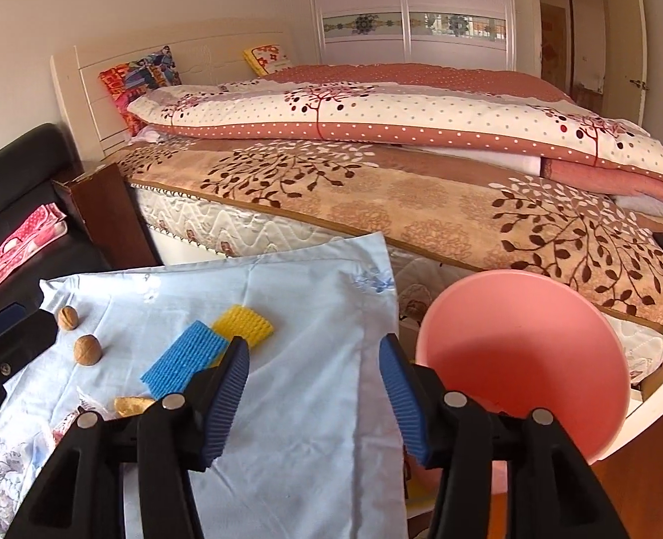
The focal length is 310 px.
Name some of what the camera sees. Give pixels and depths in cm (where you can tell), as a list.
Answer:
- blue net (184, 363)
- pink bin (519, 361): 33.3 cm

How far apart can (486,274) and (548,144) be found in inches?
14.43

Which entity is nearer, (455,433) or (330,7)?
(455,433)

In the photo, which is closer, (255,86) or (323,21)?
(255,86)

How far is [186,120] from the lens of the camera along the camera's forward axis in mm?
879

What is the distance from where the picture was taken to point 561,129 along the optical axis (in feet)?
1.33

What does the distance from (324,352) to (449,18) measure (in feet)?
8.66

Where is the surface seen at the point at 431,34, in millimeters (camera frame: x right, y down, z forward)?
(830, -1867, 1838)

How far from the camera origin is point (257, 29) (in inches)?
63.99

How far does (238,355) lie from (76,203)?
92.3cm

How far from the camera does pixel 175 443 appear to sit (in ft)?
0.20

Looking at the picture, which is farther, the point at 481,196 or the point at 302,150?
the point at 302,150

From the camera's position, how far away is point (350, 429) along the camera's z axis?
0.21 meters

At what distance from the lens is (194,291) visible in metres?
0.36

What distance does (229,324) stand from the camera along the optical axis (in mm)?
299

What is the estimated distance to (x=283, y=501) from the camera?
176 mm

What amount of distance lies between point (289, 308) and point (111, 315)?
0.25m

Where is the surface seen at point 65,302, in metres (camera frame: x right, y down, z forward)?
(-0.400, 0.052, 0.336)
